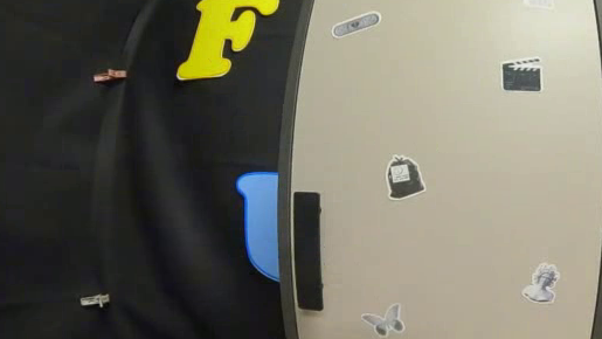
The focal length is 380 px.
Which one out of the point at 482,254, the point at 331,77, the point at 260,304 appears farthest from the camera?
the point at 260,304

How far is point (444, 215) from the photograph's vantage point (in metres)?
0.385

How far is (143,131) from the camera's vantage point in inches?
43.88

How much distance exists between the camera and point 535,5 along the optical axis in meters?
0.362

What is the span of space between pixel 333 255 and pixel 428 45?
0.972 feet

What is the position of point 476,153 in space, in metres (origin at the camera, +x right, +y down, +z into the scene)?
(0.185, -0.021, 0.377)

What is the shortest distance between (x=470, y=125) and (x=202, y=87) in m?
0.879

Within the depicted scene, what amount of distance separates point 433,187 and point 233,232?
0.742 meters

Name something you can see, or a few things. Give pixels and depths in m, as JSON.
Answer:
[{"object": "black vertical handle", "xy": [308, 250], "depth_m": 0.434}, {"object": "shoe cabinet", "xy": [451, 215], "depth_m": 0.383}, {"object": "clapperboard", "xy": [523, 74], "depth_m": 0.363}, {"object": "butterfly", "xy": [383, 320], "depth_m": 0.403}]

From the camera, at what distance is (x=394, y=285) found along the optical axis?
1.315ft

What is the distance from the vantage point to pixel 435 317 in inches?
15.03

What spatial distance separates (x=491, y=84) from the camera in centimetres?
37.6

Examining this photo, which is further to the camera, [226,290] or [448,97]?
[226,290]

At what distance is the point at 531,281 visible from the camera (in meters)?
0.345

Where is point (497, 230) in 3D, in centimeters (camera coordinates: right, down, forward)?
(20.6, 7.6, 36.3)

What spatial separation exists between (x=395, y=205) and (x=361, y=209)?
3.8 cm

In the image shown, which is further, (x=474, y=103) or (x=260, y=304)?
(x=260, y=304)

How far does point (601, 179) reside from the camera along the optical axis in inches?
12.67
